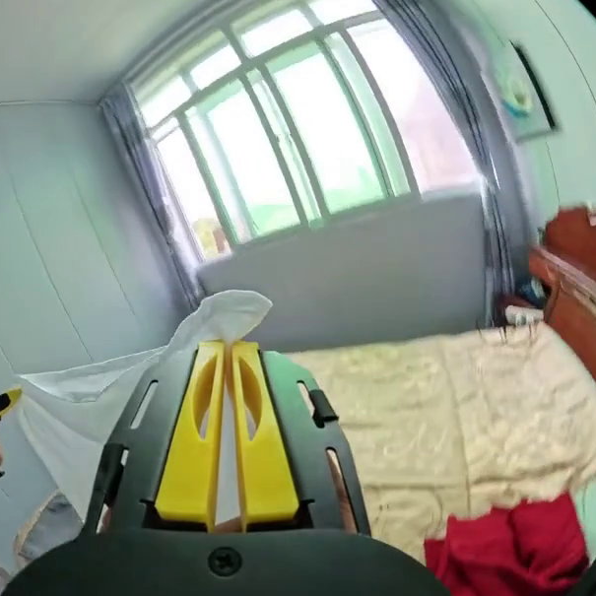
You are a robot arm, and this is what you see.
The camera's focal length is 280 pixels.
Operator: Quick one: how much further out is the spot at x=132, y=165 than the spot at x=58, y=187? Roughly is fine.
Robot: 0.6 metres
Operator: Along the viewing direction, how far away is the spot at x=93, y=350? Roughly is fine.
Robot: 1.6 metres
Operator: Compute the depth of the spot at x=330, y=187 in camera coordinates. Roughly is fine.
Robot: 1.9 metres
